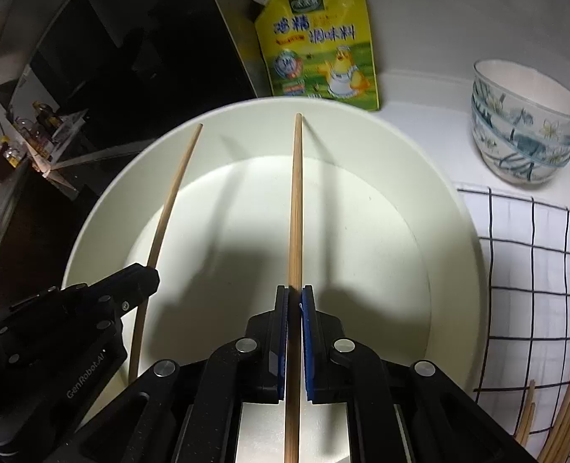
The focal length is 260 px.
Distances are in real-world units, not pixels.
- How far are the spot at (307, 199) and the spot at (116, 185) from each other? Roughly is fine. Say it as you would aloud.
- one hundred seventy-five millimetres
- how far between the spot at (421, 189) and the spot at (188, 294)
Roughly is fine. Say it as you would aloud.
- one hundred seventy-nine millimetres
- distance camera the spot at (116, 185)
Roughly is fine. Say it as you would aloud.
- one hundred ninety-nine millimetres
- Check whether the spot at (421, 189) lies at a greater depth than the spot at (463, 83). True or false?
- false
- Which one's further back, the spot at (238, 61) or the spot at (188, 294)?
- the spot at (238, 61)
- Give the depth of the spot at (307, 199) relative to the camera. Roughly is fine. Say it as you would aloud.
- two hundred millimetres
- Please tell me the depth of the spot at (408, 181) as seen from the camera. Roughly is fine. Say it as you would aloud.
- one hundred forty-six millimetres
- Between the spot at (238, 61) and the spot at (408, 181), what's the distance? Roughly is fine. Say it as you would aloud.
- one hundred ninety-nine millimetres
